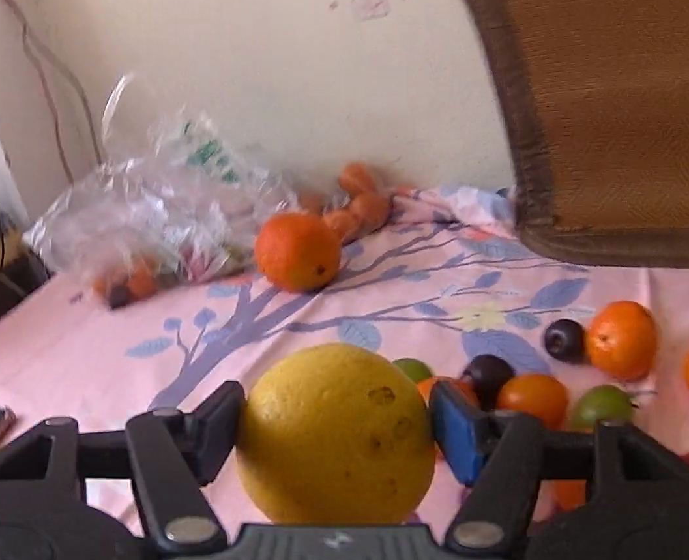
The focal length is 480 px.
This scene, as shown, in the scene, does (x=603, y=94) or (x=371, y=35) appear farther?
(x=371, y=35)

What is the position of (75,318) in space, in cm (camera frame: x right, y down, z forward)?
(-28.6, 4.2, 46.2)

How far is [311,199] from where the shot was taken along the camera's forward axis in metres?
0.527

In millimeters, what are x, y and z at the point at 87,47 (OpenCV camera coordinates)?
(-393, -357, 611)

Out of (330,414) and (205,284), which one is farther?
(205,284)

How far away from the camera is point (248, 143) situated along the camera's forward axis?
1.893 feet

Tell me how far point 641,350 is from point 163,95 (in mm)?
620

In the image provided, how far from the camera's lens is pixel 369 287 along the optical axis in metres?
0.383

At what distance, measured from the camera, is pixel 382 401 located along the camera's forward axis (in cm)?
12.2

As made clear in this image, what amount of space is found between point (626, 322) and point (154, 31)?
61.5 centimetres

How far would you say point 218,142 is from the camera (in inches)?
20.24

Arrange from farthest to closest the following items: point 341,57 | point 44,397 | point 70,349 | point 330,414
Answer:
point 341,57, point 70,349, point 44,397, point 330,414

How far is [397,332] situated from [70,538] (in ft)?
0.918

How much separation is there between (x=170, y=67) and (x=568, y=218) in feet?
1.672

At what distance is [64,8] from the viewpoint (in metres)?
0.588

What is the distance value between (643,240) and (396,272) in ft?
0.677

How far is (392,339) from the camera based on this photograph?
0.315 meters

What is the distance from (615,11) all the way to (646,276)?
0.212 m

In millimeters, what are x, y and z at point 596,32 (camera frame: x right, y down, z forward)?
(207, -201, 322)

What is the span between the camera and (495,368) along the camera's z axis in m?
0.237

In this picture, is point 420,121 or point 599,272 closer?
point 599,272

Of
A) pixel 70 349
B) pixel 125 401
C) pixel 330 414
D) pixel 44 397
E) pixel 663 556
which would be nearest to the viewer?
pixel 663 556

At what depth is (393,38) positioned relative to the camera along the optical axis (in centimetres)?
42.6
